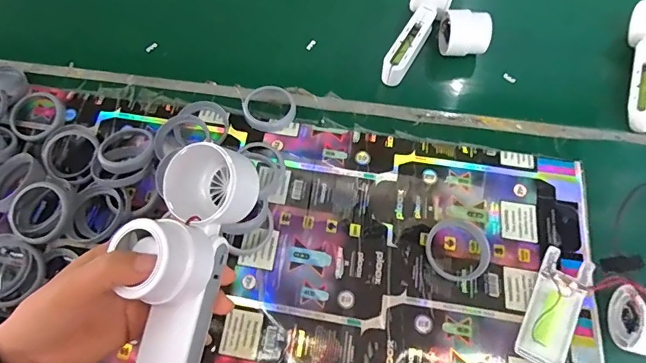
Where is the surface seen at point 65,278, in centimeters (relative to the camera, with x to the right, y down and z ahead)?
(-15.8, 5.9, 27.2)

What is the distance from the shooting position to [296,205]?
47.0 centimetres

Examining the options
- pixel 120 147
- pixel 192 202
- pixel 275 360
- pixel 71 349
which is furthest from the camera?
pixel 120 147

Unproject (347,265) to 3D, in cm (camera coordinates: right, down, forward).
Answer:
(2.3, 8.1, 44.7)

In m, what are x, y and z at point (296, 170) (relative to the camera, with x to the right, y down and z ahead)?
(-0.030, -0.013, 0.480)

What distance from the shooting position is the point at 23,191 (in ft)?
1.39

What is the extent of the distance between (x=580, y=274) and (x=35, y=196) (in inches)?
21.12

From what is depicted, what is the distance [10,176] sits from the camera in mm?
468

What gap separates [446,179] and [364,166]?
8.7cm

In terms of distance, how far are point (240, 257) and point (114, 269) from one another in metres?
0.18

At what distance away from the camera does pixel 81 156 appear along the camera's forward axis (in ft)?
1.62

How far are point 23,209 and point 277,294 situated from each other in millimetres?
274

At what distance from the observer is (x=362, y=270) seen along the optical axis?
1.468 ft

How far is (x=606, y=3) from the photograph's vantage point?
0.91 m

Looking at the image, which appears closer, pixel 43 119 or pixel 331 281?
pixel 331 281

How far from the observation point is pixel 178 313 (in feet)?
1.02

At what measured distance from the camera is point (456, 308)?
0.44 metres

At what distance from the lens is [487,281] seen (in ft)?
1.46

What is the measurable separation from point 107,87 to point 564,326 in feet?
1.77

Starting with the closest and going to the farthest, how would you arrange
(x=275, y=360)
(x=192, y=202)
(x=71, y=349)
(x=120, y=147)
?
(x=71, y=349), (x=192, y=202), (x=275, y=360), (x=120, y=147)

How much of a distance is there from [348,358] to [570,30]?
907 millimetres

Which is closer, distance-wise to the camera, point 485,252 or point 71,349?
point 71,349

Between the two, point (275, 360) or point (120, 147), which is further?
point (120, 147)
